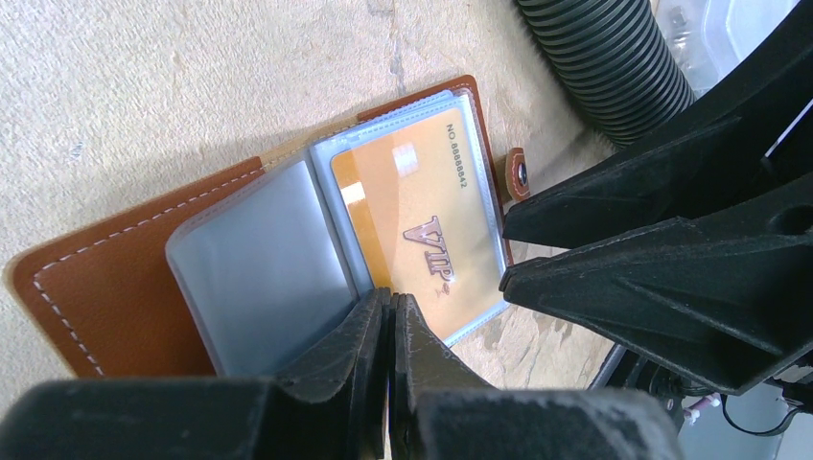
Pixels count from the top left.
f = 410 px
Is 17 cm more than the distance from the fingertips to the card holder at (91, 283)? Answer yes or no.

Yes

